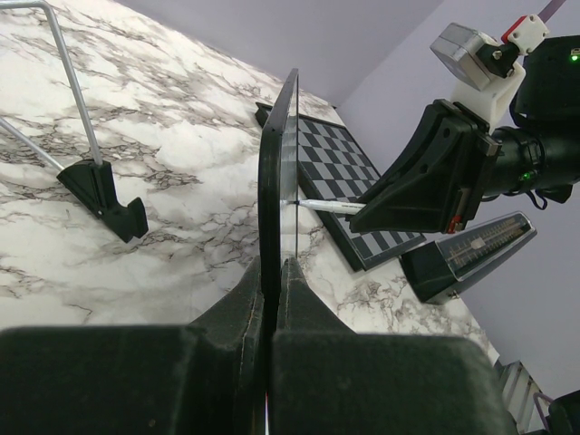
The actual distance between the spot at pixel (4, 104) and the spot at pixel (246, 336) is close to 333 millimetres.
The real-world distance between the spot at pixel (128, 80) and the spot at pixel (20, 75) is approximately 118 millimetres.
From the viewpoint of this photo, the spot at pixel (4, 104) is 286 millimetres away.
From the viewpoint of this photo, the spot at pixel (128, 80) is 415 millimetres away.
